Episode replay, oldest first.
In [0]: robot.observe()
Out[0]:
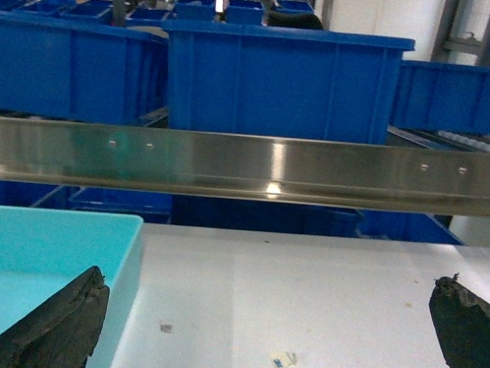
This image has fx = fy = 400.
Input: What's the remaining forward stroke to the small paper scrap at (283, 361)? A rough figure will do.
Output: 8 inches
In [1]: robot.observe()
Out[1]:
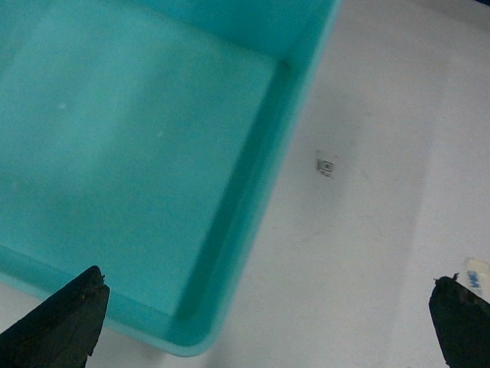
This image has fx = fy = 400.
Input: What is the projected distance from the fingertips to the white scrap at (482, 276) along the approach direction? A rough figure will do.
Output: 6 inches
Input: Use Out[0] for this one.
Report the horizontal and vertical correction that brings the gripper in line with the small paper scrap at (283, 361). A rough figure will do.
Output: 2 inches to the right, then 12 inches down
